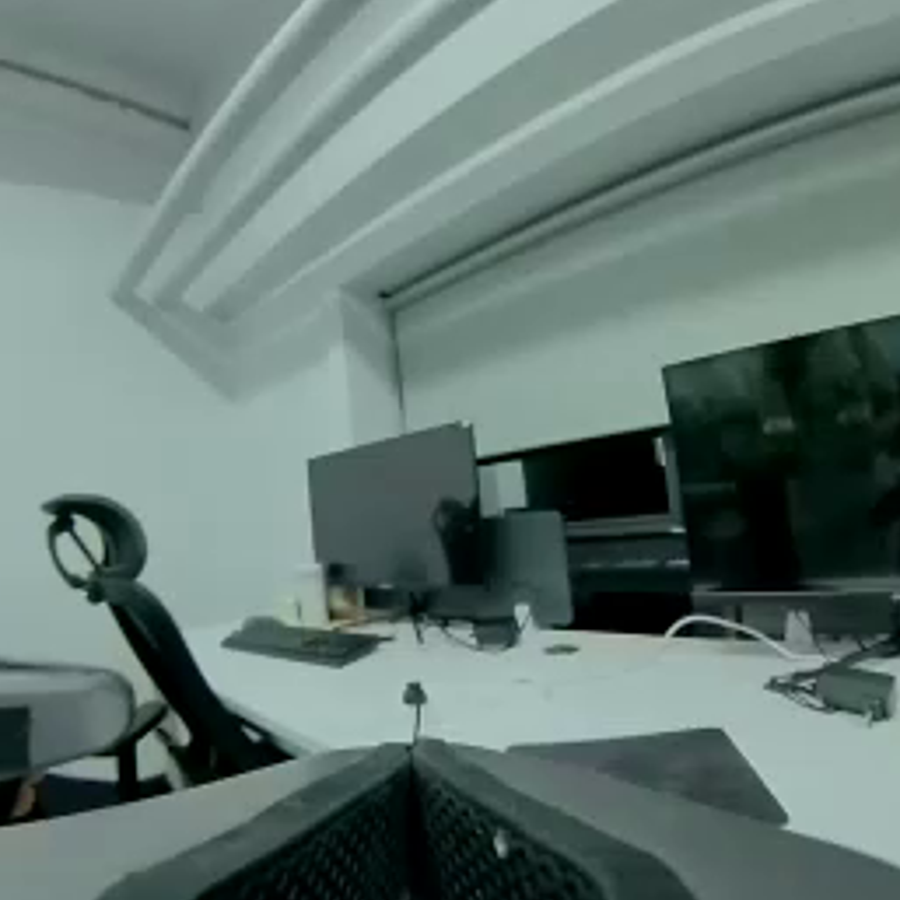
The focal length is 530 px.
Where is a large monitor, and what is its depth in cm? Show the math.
Position in the image: (397, 502)
Endpoints: (389, 441), (401, 591)
Size in the image = sqrt((401 - 389)**2 + (591 - 441)**2) = 150 px
Actual size ~ 35.6 cm
Distance from the camera = focal length * actual size / size in the image = 530 * 35.6 / 150 = 125.8 cm
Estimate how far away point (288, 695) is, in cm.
86.4
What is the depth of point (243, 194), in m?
1.403
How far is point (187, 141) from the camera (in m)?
2.172
